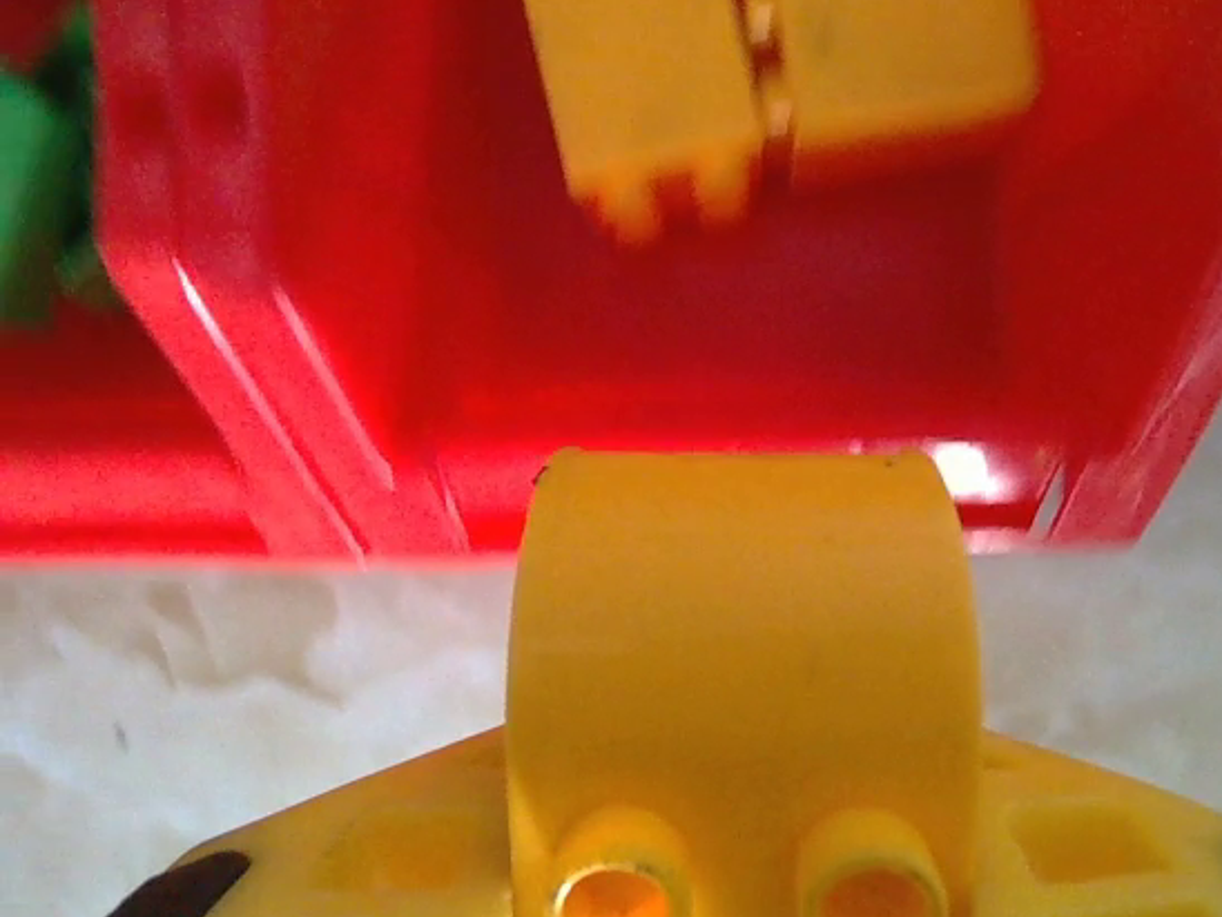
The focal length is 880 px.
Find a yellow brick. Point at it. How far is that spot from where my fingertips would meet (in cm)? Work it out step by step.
Where the fingertips would meet: pixel (719, 760), depth ≈ 9.3 cm
Yellow brick: pixel (632, 5), depth ≈ 13.6 cm
Forward = object depth - fingertip depth = 13.6 - 9.3 = 4.3 cm
Right of the fingertips ≈ -1.3 cm
Down from the fingertips ≈ -10.1 cm
Straight-line distance = √(forward² + right² + down²) = √(4.3² + (-1.3)² + (-10.1)²) = 11.1 cm
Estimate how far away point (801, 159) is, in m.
0.15
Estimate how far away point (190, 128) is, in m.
0.09
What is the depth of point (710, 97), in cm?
13.6
